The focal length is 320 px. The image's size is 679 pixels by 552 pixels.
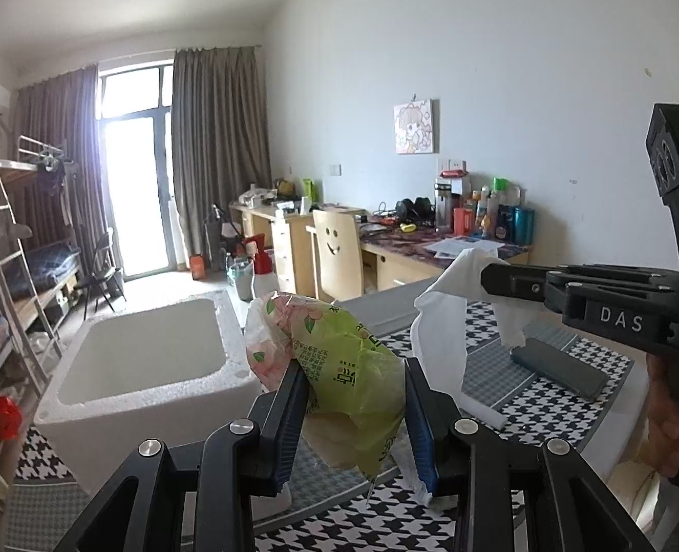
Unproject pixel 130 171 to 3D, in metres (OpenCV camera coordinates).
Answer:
(-2.447, -1.227, 2.958)

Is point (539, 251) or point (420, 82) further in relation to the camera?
point (420, 82)

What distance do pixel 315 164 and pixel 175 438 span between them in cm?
269.6

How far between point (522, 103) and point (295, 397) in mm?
1387

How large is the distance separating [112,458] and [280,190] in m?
3.031

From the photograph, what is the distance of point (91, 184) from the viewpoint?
2566 millimetres

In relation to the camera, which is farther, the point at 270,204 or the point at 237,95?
the point at 237,95

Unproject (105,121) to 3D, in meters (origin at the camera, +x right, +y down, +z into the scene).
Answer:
(-2.743, -1.814, 2.582)

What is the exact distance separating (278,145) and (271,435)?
3611 millimetres

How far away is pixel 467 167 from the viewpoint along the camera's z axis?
133.0 centimetres

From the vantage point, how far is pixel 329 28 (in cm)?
195.6

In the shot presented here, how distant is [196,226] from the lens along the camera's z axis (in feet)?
11.029

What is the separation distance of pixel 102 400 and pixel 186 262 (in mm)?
3664

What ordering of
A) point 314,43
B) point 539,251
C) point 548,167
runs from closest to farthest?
point 548,167, point 539,251, point 314,43

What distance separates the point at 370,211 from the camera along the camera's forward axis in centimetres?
207.2

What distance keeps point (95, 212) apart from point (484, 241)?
3662mm

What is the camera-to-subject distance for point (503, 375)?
0.393 meters

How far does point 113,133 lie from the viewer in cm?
271.0

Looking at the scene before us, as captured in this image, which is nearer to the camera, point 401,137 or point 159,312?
point 159,312

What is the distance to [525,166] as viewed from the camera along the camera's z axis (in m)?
1.069

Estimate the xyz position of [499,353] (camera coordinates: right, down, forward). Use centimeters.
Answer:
(25.3, 12.3, 44.5)

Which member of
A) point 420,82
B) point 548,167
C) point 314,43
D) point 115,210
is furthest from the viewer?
point 115,210

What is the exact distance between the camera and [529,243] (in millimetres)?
1108
